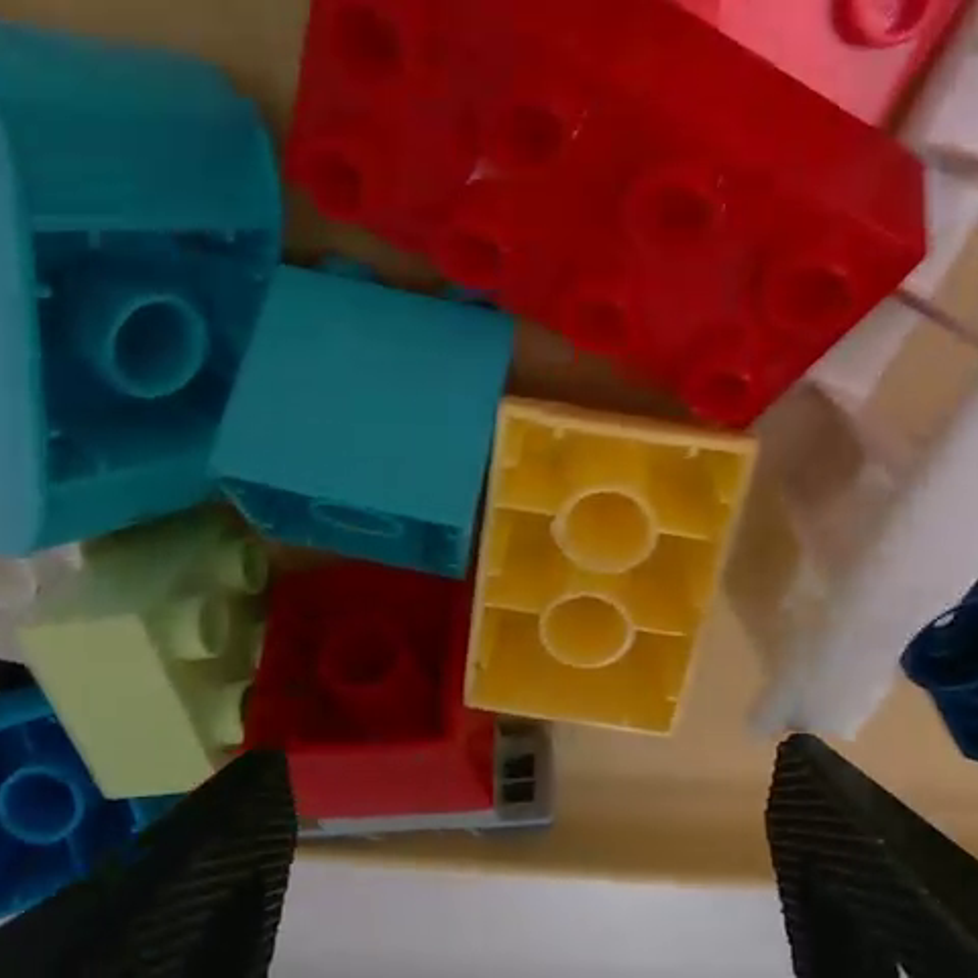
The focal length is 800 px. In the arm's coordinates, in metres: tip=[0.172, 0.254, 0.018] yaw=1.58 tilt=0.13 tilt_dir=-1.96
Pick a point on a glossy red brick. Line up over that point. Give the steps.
Glossy red brick: pixel (357, 693)
Going straight down, the gripper lands at: (551, 686)
Gap right in the picture ≈ -0.028 m
Gap up in the picture ≈ -0.003 m
Picture right, in the arm's axes = (cos(yaw), sin(yaw)) = (cos(1.58), sin(1.58)) = (-0.009, 1.000)
Picture up, in the arm's axes = (-sin(yaw), cos(yaw)) = (-1.000, -0.009)
Move = gap right × picture right + gap up × picture up = -0.028 × (-0.009, 1.000) + (-0.003) × (-1.000, -0.009) = (0.003, -0.028) m
New position = tip + move = (0.172, 0.254) + (0.003, -0.028) = (0.175, 0.226) m
Length of the move = √(0.003² + (-0.028)²) = 0.028 m
Lined up before moving (within 0.02 m)? 0.028 ≥ 0.02, so no
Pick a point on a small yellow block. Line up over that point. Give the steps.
Small yellow block: pixel (610, 508)
Going straight down, the gripper lands at: (551, 686)
Gap right in the picture ≈ 0.007 m
Gap up in the picture ≈ 0.027 m
Picture right, in the arm's axes = (cos(yaw), sin(yaw)) = (cos(1.58), sin(1.58)) = (-0.009, 1.000)
Picture up, in the arm's axes = (-sin(yaw), cos(yaw)) = (-1.000, -0.009)
Move = gap right × picture right + gap up × picture up = 0.007 × (-0.009, 1.000) + 0.027 × (-1.000, -0.009) = (-0.027, 0.007) m
New position = tip + move = (0.172, 0.254) + (-0.027, 0.007) = (0.145, 0.261) m
Length of the move = √((-0.027)² + 0.007²) = 0.028 m
Lined up before moving (within 0.02 m)? 0.028 ≥ 0.02, so no
